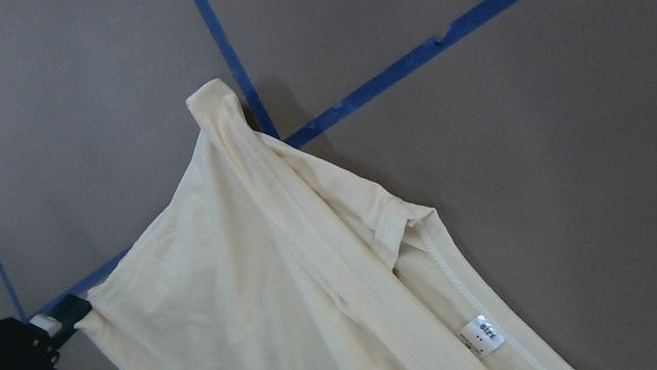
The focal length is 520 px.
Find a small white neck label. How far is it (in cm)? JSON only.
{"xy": [480, 336], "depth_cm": 30.1}
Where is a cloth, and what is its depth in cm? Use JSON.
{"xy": [288, 308], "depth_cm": 35.4}
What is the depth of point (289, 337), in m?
0.359
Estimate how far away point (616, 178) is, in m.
0.259
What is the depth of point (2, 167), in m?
0.514
